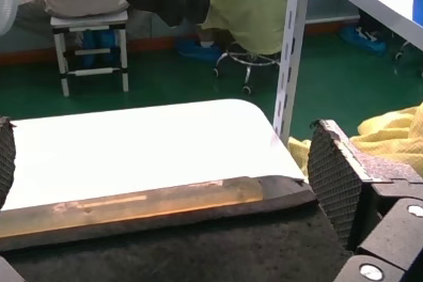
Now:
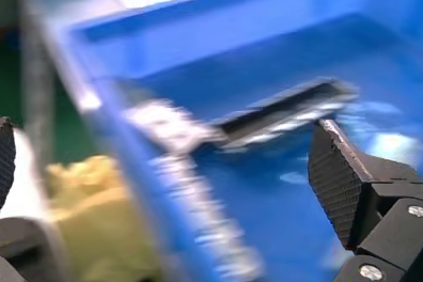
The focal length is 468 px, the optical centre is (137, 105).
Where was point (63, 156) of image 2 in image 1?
hidden
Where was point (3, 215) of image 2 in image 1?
[261, 174]
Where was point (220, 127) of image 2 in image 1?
out of view
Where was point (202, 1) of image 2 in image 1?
out of view
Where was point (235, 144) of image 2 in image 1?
out of view
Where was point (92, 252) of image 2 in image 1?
hidden
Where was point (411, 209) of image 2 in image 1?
on the gripper
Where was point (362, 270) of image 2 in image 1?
on the gripper
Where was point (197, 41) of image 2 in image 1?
out of view
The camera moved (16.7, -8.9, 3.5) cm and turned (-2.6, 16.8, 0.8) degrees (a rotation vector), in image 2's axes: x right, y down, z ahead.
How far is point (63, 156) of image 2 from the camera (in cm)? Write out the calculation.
In image 1: hidden, so can't triangulate
Estimated depth ≈ 200.3 cm
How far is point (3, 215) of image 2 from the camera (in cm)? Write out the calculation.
In image 1: (261, 174)
Lens distortion: small
Corrected for the turn = (261, 174) rotated by (2.6, -16.8, -0.8) degrees = (121, 150)
Shift in x = 121 - 3 = 118 px
Pixels from centre = 121 - 137 = -16 px
Depth = (focal length · move right - pixels from centre · move ahead) / shift = (468 · 16.7 - (-16) · 3.5) / 118 = (7815.6 - (-56)) / 118 = 7871.6 / 118 = 66.7 cm
